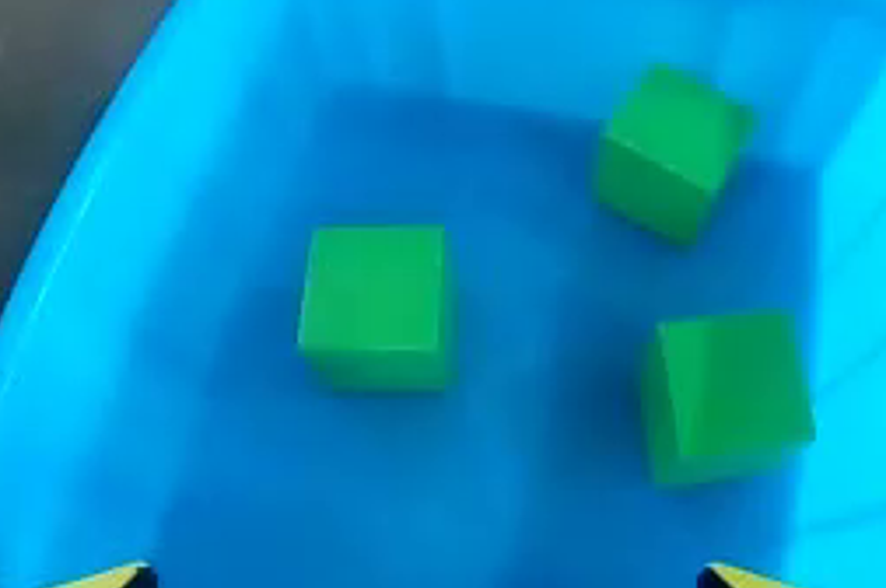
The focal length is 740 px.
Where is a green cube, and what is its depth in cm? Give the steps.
Position in the image: (379, 292)
Opposite edges: (302, 309), (450, 309)
Size in pixels = 450 − 302 = 148 px
True size ≈ 3.1 cm
Distance = focal length × true size ÷ size in pixels = 740 × 3.1 ÷ 148 = 15.5 cm
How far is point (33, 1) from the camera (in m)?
0.265
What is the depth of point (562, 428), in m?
0.171
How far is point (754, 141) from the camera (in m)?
0.187
